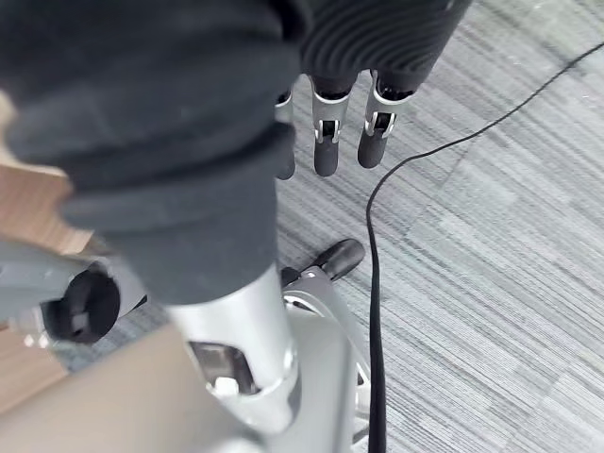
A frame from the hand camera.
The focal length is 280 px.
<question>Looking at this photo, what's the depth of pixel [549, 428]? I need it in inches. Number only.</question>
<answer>25.1</answer>
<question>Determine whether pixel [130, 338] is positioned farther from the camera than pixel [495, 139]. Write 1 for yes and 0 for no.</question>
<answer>1</answer>
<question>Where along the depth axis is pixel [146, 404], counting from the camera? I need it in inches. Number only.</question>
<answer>4.4</answer>
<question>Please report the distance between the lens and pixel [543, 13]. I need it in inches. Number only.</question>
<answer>22.9</answer>
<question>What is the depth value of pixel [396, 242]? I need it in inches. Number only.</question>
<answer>25.0</answer>
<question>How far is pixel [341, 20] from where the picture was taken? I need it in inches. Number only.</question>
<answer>1.9</answer>
